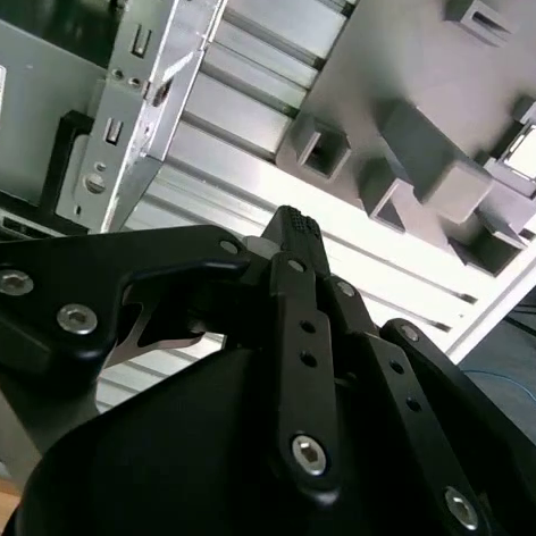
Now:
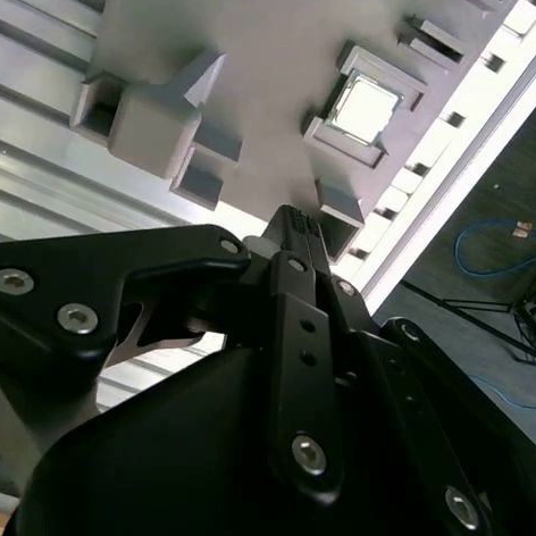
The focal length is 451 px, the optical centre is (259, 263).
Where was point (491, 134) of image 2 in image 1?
out of view
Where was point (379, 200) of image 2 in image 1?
[525, 224]
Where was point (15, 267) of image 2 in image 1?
on the gripper
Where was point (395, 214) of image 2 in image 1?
[535, 235]
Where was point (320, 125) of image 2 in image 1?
[493, 164]
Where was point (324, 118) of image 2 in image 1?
[497, 158]
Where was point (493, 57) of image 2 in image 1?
out of view
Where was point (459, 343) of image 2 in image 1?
[492, 344]
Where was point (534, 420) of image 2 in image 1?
out of view
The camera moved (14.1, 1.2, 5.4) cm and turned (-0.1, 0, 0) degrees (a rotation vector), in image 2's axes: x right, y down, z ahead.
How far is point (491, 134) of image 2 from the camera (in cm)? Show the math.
Same point in image 1: out of view, so can't triangulate
Depth by eye ~ 30.9 cm
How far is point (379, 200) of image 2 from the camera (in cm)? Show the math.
Same point in image 1: (525, 224)
Lens distortion: small
Corrected for the turn = (525, 224) rotated by (0.1, 0, 0) degrees = (525, 223)
Disparity in x = 525 - 379 = 146 px
Pixels from centre = 525 - 259 = 266 px
Depth = (focal length * move right - pixels from centre * move ahead) / disparity = (451 * 14.1 - 266 * 5.4) / 146 = (6359.1 - 1436.4) / 146 = 4922.7 / 146 = 33.7 cm
